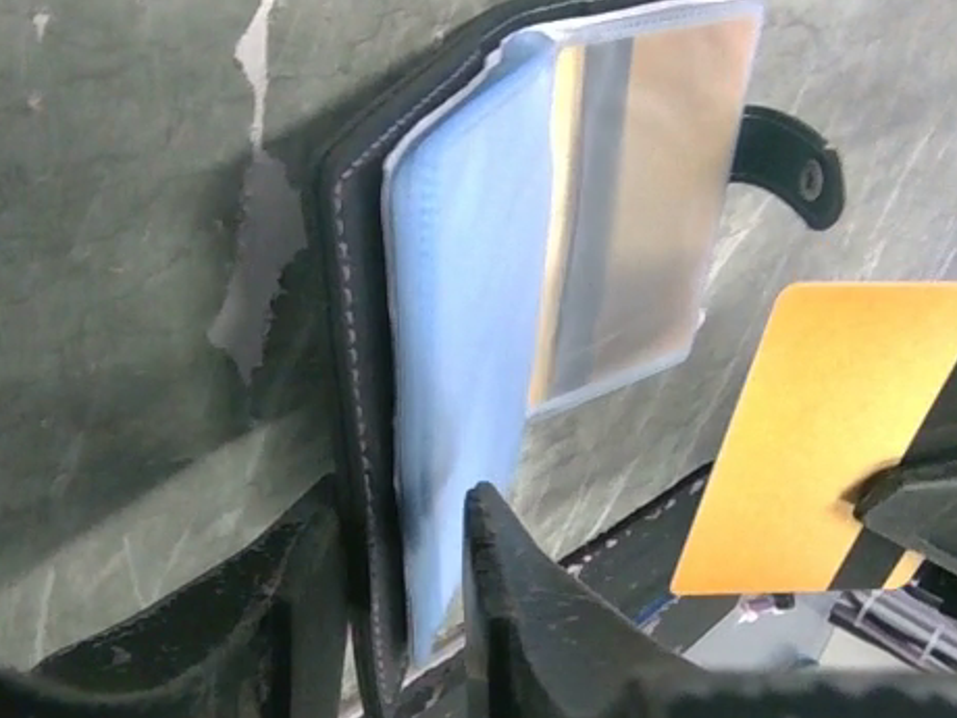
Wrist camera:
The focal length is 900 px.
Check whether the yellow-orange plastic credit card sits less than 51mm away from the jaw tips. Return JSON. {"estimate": false}
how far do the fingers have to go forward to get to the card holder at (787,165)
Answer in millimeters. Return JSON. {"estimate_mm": 107}
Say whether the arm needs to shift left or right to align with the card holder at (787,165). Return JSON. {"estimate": "right"}
